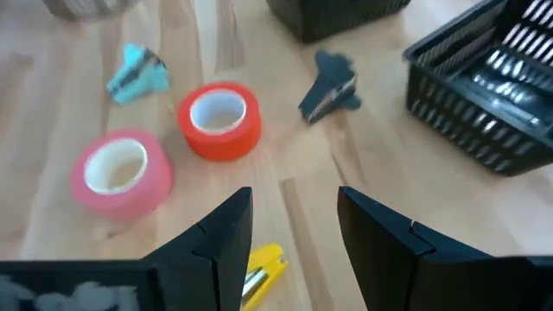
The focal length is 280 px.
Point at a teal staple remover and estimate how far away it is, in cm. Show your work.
Position in the image: (141, 78)
Edge pixels: (125, 45), (142, 94)
Size in the image = sqrt((142 - 125)^2 + (94 - 45)^2) = 52 px
Real size: about 4.9 cm
Distance from the camera = focal length * real size / size in the image = 280 * 4.9 / 52 = 26.4 cm
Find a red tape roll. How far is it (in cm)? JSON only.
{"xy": [219, 117], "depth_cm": 23.6}
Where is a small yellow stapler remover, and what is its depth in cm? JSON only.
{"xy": [268, 263], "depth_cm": 15.6}
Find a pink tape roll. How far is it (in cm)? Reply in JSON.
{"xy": [122, 175], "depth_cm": 21.2}
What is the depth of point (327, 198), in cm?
19.3
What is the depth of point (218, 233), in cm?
7.0
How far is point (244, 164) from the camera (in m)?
0.212
